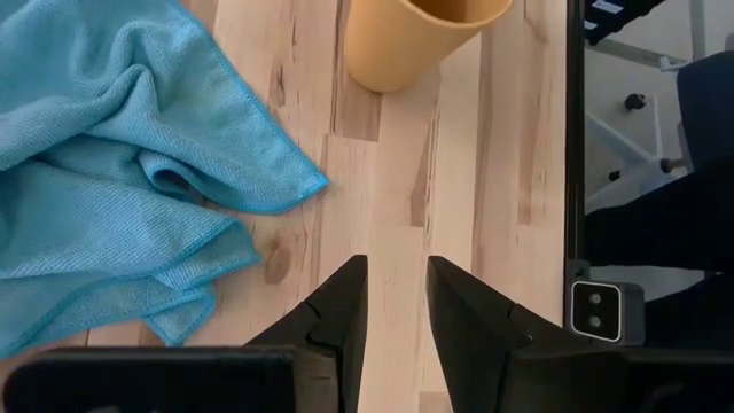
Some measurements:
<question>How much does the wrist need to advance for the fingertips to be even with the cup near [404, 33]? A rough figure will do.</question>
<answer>13 cm</answer>
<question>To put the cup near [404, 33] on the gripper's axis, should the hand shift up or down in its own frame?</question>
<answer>up</answer>
